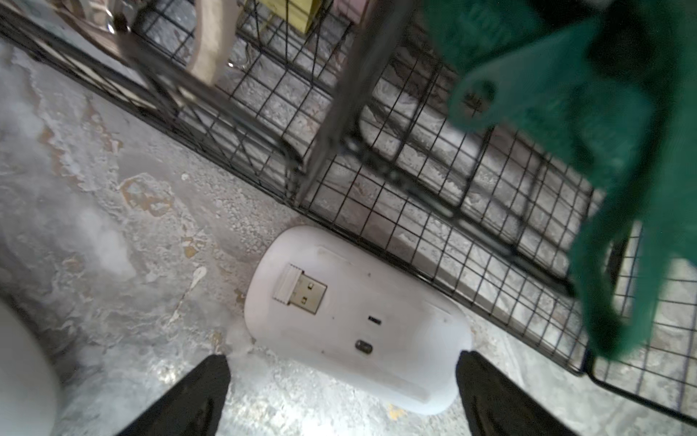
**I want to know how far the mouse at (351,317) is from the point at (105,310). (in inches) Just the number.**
4.1

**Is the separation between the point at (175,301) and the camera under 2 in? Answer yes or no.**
no

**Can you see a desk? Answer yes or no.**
yes

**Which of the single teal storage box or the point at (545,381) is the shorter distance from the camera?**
not found

